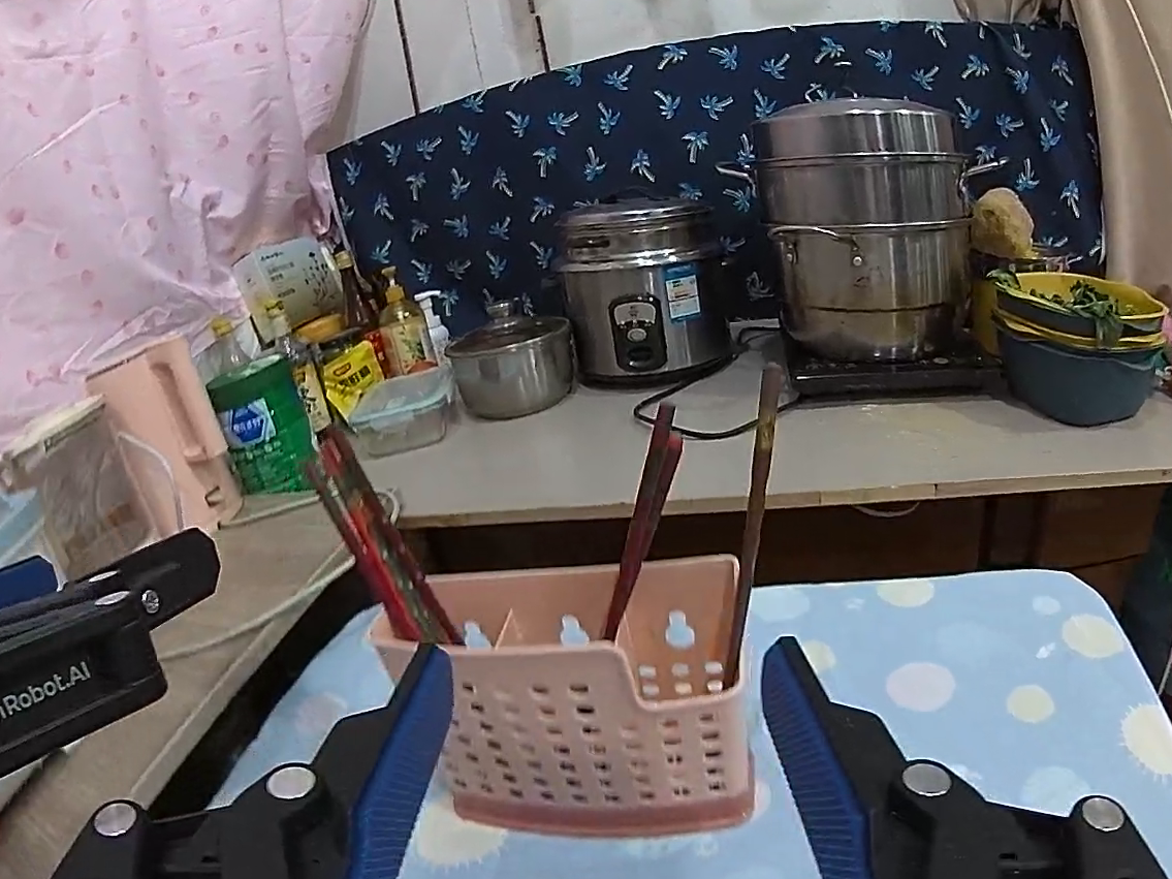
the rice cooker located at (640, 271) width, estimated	22 centimetres
